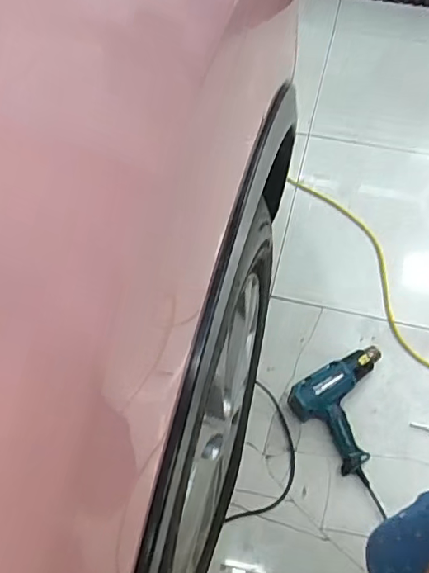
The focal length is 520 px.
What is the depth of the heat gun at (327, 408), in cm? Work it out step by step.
Opposite edges: (375, 346), (361, 480)
Real span ≈ 29.4 cm
Apparent span = √((375 − 361)² + (480 − 346)²) = 135 px
Depth = focal length × real span / apparent span = 520 × 29.4 / 135 = 113.2 cm
